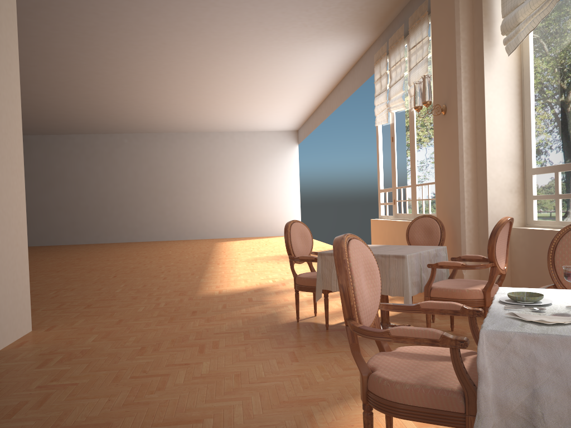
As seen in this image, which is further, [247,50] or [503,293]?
[247,50]

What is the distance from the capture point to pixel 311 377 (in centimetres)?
304

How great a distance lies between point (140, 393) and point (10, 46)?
3304 mm

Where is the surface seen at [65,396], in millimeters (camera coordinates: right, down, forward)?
(-1272, 1022, 2860)

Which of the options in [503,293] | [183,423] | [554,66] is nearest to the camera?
[503,293]

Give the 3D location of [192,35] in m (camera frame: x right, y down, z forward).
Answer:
(-1.56, -3.10, 8.32)

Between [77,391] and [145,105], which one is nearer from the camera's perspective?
[77,391]

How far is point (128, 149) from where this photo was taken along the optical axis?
18166 mm

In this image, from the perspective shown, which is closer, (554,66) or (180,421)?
(180,421)

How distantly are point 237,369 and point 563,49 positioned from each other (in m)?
3.45

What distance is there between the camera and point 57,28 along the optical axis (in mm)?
7782

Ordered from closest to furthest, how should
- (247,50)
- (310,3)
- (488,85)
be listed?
(488,85) → (310,3) → (247,50)

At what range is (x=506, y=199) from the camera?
14.5 ft

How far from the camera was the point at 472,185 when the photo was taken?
15.0ft

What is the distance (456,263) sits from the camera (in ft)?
11.4

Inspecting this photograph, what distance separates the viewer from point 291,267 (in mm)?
4526

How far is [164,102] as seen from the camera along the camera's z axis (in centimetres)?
1323

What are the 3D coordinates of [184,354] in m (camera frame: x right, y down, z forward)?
(-0.74, 0.98, 3.63)

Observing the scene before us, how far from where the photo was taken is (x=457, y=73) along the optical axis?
4554 millimetres

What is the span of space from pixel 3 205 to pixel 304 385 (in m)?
2.92

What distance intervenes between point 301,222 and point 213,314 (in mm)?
1306

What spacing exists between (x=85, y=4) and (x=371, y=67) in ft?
16.3

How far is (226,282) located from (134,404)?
4.43 m
